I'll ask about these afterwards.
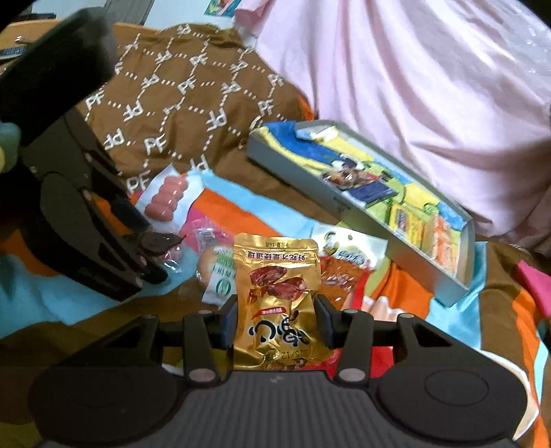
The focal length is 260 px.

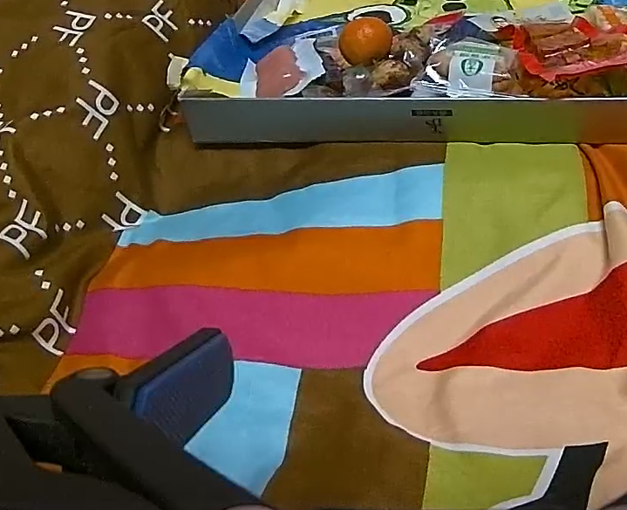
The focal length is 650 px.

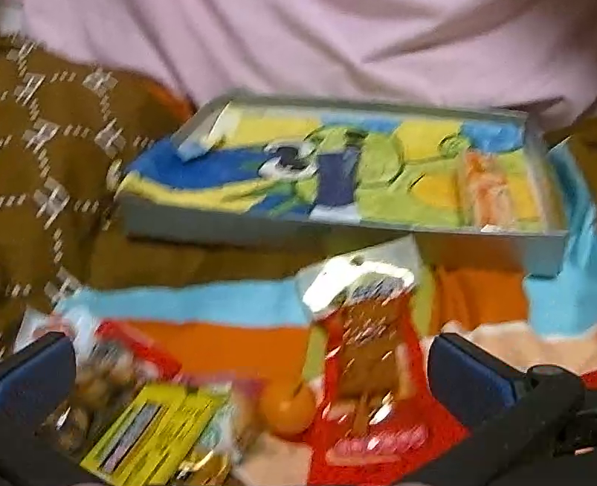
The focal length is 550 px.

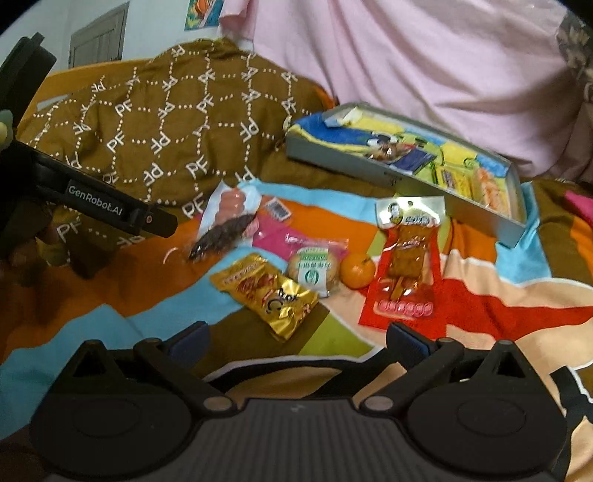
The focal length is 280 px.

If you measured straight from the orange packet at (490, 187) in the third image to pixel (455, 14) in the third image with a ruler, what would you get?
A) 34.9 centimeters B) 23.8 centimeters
B)

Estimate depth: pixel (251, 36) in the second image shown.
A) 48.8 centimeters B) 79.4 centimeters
A)

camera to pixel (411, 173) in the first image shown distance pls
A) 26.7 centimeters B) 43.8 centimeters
B)

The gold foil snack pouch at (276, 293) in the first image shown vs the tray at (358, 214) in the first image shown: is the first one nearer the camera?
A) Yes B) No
A)

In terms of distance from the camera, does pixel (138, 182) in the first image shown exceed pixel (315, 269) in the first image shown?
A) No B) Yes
B)

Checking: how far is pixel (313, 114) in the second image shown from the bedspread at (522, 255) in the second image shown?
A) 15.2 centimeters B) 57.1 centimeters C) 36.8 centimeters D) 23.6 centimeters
A)

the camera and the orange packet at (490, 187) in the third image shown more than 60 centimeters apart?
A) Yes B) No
B)

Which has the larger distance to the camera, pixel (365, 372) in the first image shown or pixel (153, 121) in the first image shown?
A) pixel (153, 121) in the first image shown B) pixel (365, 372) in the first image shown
A)

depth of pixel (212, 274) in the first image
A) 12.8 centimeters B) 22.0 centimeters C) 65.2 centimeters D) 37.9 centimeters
B)

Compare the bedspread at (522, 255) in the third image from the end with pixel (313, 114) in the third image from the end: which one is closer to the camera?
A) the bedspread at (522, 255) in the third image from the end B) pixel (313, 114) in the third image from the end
A)

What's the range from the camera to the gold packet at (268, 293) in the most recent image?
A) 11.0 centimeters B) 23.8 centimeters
B)

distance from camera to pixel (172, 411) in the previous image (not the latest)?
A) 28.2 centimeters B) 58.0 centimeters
A)

